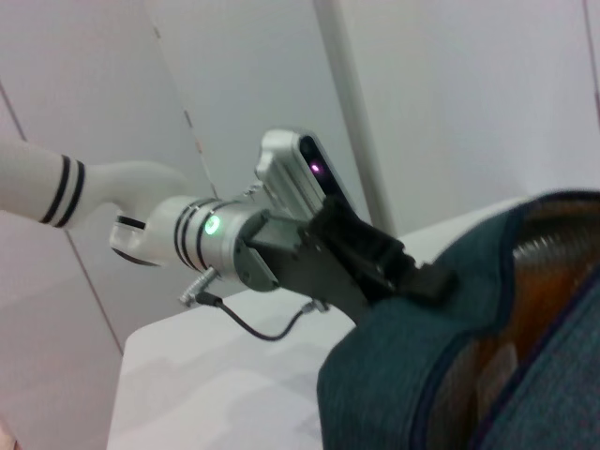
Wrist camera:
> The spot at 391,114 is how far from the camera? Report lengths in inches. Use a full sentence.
The estimated depth of the spot at 391,114 from the camera is 46.1 in.
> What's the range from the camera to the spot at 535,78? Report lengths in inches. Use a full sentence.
The spot at 535,78 has a depth from the camera of 27.6 in.
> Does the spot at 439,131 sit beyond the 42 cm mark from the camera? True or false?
True
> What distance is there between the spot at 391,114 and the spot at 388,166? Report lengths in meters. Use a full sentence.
In the real scene, the spot at 391,114 and the spot at 388,166 are separated by 0.155 m, point to point.
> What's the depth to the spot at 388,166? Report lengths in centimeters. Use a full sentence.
The depth of the spot at 388,166 is 129.6 cm.
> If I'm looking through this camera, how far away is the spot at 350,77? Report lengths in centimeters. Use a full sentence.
The camera sees the spot at 350,77 at a depth of 132.4 cm.
